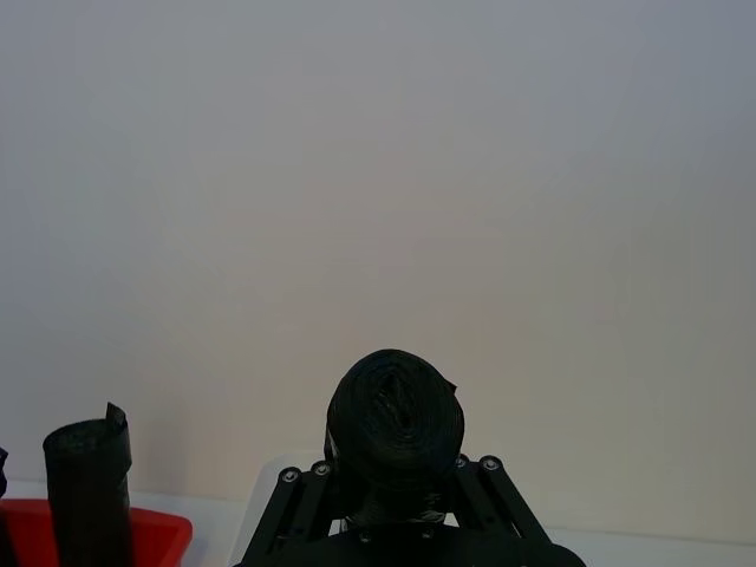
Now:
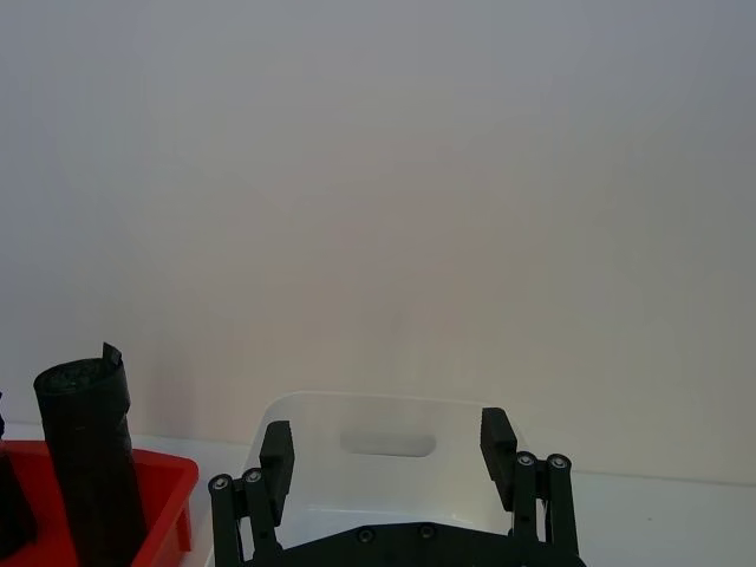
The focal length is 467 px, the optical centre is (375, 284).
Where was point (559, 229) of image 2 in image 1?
[536, 296]
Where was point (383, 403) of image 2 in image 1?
hidden
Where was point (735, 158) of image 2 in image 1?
[691, 234]
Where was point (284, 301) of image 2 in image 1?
[280, 361]
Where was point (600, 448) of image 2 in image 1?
[586, 505]
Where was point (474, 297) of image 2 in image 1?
[459, 358]
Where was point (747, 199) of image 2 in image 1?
[705, 269]
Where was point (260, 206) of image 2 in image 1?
[260, 273]
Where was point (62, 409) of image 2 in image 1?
[68, 469]
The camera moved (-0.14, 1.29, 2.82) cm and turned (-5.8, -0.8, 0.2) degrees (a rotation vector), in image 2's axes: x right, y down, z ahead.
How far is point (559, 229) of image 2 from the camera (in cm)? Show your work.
In image 1: (536, 296)
Lens distortion: small
Corrected for the turn = (536, 296) rotated by (5.8, 0.8, -0.2) degrees = (544, 248)
Disparity in y = 248 - 229 = 19 px
Pixels from centre = 248 - 284 = -36 px
Depth = (focal length * move down - pixels from centre * move ahead) / disparity = (467 * 1.29 - (-36) * 2.82) / 19 = (602.43 - (-101.52)) / 19 = 703.95 / 19 = 37.1 cm
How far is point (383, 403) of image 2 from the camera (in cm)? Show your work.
In image 1: hidden, so can't triangulate
Depth by eye ~ 37.2 cm
